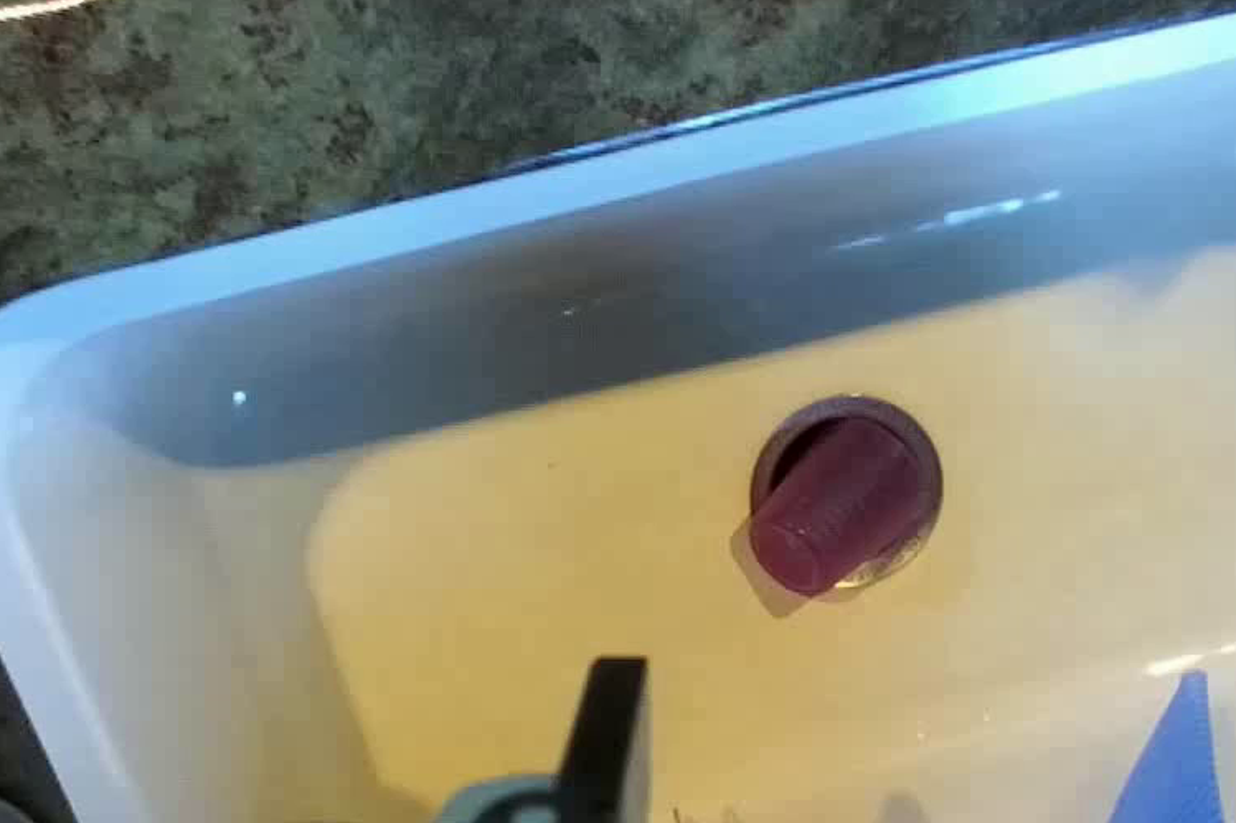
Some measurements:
Q1. Find the magenta cup. Give the pixel, then the depth in centimetres.
A1. (847, 503), 65.6 cm

